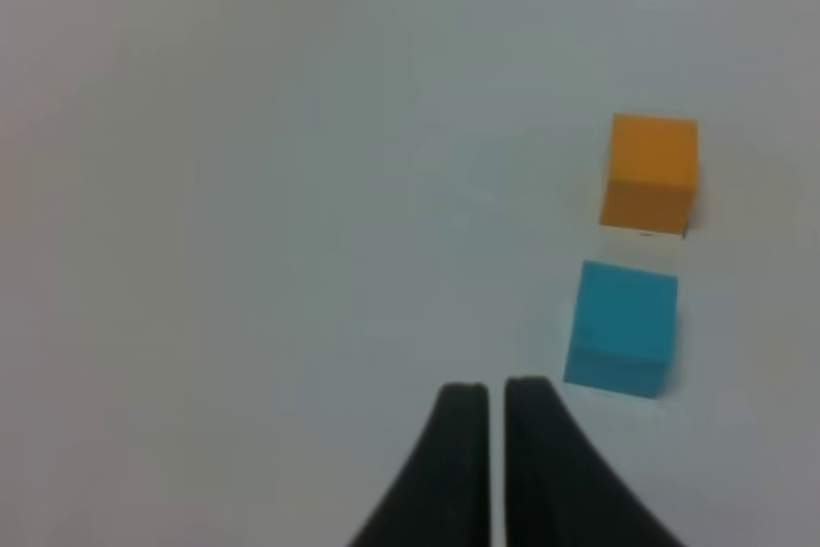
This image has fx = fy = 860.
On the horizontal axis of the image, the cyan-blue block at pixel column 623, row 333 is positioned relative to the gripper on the right.
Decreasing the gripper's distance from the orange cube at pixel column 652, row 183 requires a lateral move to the right.
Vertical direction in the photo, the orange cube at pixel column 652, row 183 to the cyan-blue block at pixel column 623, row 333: down.
